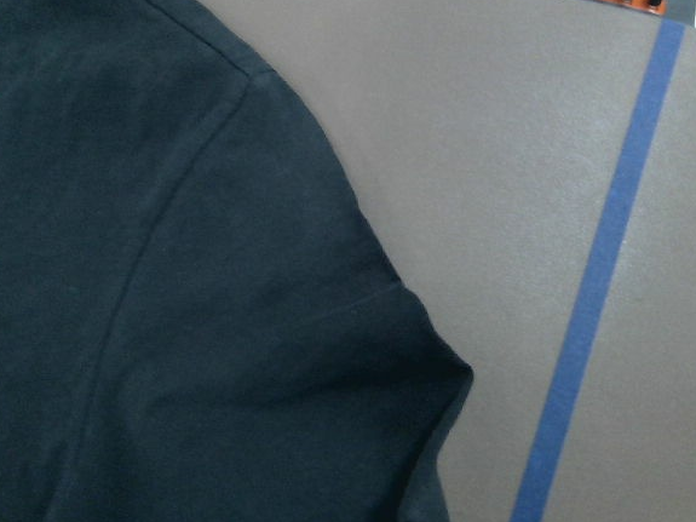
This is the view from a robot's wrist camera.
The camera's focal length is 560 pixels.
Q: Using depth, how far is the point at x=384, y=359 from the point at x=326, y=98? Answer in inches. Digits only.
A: 5
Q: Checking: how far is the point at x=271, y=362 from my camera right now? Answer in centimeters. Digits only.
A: 21
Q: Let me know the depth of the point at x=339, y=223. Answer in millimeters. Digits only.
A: 226
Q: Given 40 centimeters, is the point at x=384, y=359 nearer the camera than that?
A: yep
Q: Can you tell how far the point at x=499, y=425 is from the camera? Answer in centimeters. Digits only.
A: 20
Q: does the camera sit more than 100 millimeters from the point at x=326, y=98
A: yep
